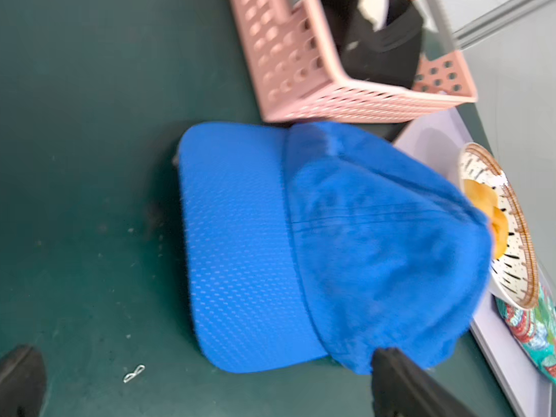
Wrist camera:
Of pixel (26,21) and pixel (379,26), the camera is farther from pixel (379,26).
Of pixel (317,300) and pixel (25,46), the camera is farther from pixel (317,300).
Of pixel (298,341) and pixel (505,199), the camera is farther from pixel (505,199).
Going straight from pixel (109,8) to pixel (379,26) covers 30.8 cm.
